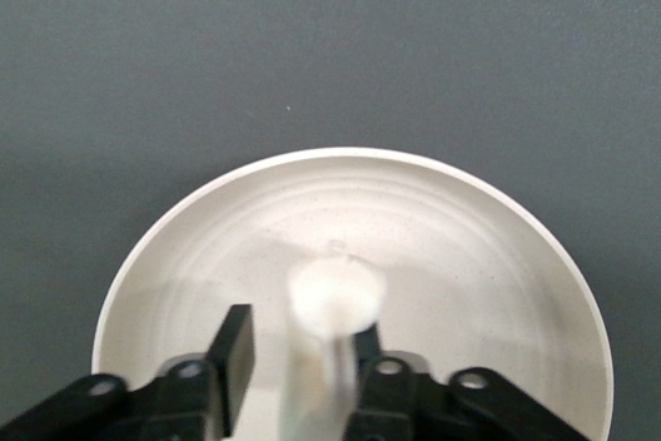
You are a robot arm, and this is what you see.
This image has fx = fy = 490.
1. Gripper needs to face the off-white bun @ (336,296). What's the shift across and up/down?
11 millimetres to the right and 20 millimetres up
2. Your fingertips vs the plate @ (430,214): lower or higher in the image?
lower
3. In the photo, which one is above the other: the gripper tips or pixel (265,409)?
the gripper tips
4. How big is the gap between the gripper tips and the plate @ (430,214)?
68 millimetres
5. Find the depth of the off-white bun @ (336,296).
162 millimetres
